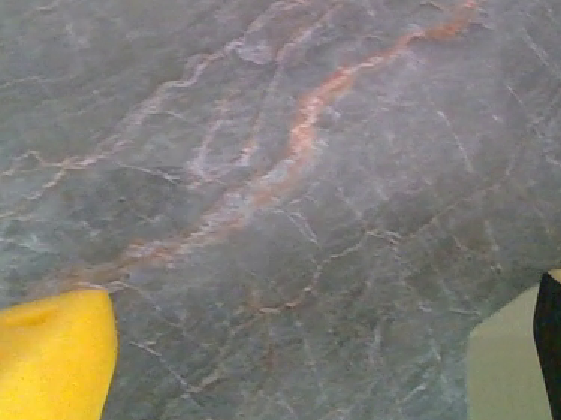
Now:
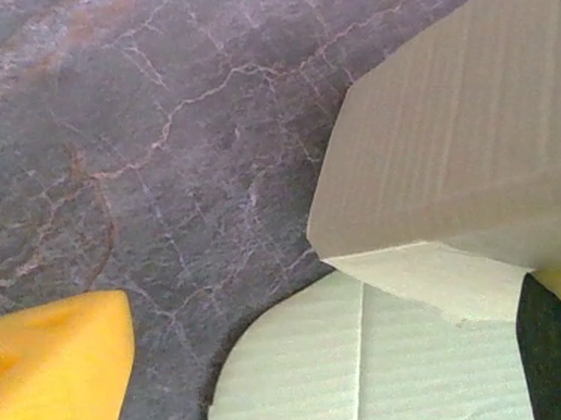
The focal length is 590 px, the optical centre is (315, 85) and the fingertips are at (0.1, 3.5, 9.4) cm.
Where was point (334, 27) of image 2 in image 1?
[445, 201]
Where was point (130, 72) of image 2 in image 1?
[293, 232]
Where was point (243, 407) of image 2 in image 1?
out of view
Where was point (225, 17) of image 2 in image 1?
[363, 191]
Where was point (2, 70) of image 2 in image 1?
[207, 227]
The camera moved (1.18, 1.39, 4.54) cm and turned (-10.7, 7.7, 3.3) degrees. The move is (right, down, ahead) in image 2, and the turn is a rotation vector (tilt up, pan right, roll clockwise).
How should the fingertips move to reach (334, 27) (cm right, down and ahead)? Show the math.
Same point in image 1: (445, 201)
Lens distortion: small
Corrected for the turn = (445, 201) rotated by (10.7, -7.7, -3.3) degrees = (365, 83)
Parallax in y = 83 − 27 = 56 px
Pixels from centre = 83 − 85 = -2 px
Depth = (focal length × move down − pixels from centre × move ahead) / parallax = (590 × 1.39 − (-2) × 4.54) / 56 = (820.1 − (-9.08)) / 56 = 829.18 / 56 = 14.8 cm
Right of the camera = (x − centre x) × depth / focal length = (334 − 315) × 14.8 / 590 = 0.5 cm
Down from the camera = (y − centre y) × depth / focal length = (27 − 85) × 14.8 / 590 = -1.5 cm
From the fingertips = (right, down, depth) − fingertips = (0.5, -1.5, 14.8) − (0.1, 3.5, 9.4) = (0.4, -5.0, 5.4) cm
Between the fingers? no
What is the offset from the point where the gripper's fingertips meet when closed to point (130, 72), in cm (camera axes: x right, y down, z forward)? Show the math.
Same point in image 1: (293, 232)
Lens distortion: small
Corrected for the turn = (293, 232) rotated by (10.7, -7.7, -3.3) degrees = (220, 123)
Parallax in x = 220 − 130 = 90 px
Pixels from centre = 220 − 315 = -95 px
Depth = (focal length × move right − pixels from centre × move ahead) / parallax = (590 × 1.18 − (-95) × 4.54) / 90 = (696.2 − (-431.3)) / 90 = 1127.5 / 90 = 12.5 cm
Right of the camera = (x − centre x) × depth / focal length = (130 − 315) × 12.5 / 590 = -3.9 cm
Down from the camera = (y − centre y) × depth / focal length = (72 − 85) × 12.5 / 590 = -0.3 cm
From the fingertips = (right, down, depth) − fingertips = (-3.9, -0.3, 12.5) − (0.1, 3.5, 9.4) = (-4.0, -3.8, 3.1) cm
Between the fingers? no
